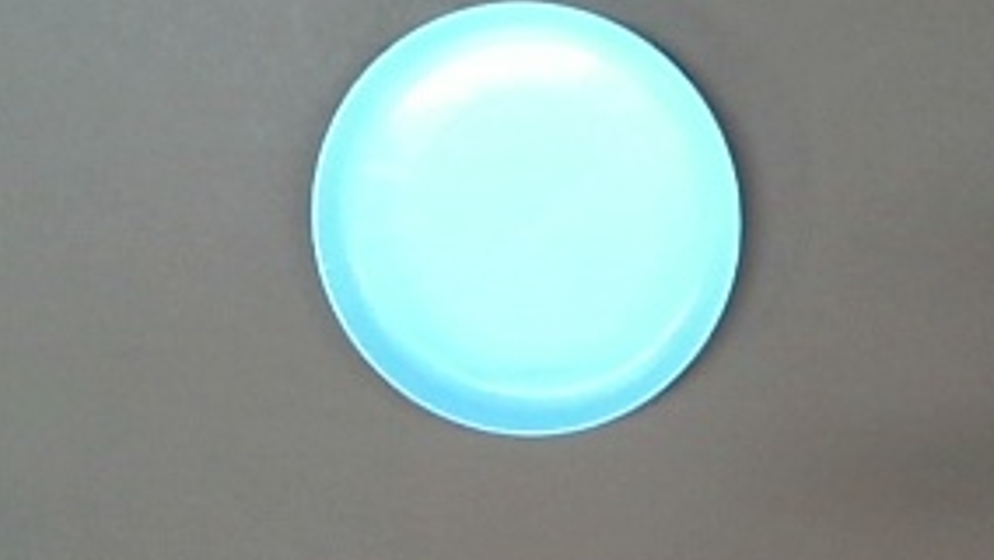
From where the picture was taken, the blue plate is about 23 in away.
The blue plate measures 7 in across.
